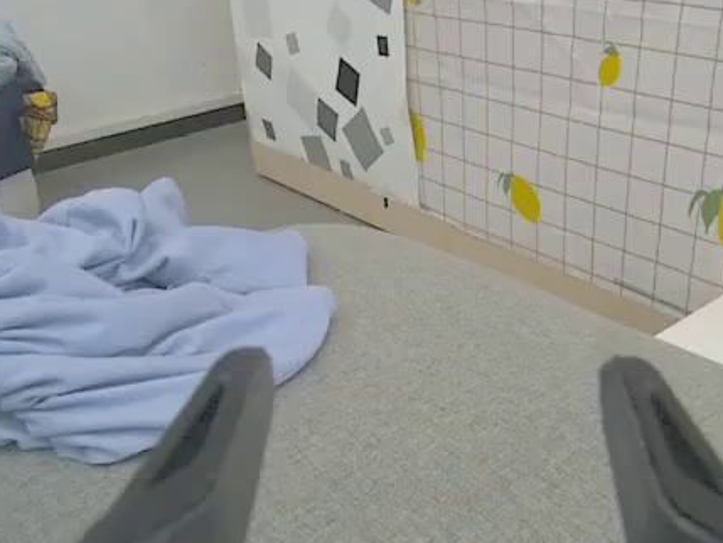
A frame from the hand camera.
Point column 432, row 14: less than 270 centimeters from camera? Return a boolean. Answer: True
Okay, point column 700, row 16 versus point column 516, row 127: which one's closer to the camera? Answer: Point column 700, row 16
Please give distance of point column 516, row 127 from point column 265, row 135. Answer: About 71.8 centimeters
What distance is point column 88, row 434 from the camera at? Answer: About 37.1 centimeters
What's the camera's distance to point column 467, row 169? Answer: About 125.7 centimeters
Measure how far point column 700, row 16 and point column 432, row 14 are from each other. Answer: About 43.2 centimeters
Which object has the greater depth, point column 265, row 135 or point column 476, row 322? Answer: Point column 265, row 135
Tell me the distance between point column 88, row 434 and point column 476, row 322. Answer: About 21.2 centimeters
